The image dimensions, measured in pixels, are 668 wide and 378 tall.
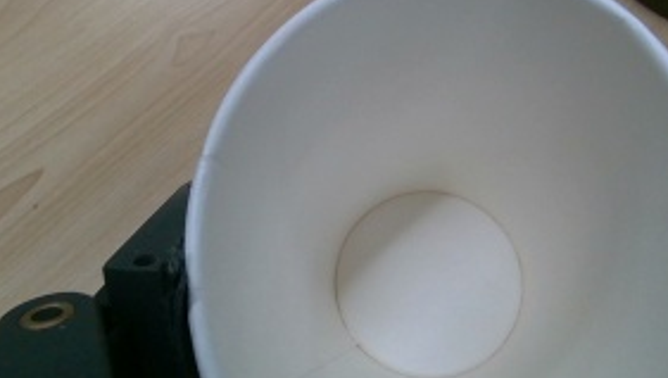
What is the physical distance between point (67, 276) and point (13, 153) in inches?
2.13

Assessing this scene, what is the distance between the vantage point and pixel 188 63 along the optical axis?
208 millimetres

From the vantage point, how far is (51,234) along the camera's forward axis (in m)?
0.18

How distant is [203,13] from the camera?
0.707 feet

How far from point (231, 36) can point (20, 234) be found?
0.348 feet

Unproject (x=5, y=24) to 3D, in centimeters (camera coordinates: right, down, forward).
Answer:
(-13.2, -6.7, 21.7)

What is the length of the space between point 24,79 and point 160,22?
56 mm

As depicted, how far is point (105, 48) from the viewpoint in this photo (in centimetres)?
21.1

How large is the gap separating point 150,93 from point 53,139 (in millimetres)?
39

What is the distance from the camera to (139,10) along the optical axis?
217 millimetres

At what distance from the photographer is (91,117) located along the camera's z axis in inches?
7.91

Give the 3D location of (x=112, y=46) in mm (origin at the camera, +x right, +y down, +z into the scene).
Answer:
(-88, -57, 212)

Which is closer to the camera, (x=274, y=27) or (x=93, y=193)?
(x=93, y=193)

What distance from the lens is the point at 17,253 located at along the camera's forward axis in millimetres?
184

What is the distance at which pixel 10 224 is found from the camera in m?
0.19

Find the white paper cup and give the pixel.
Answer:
[462,231]
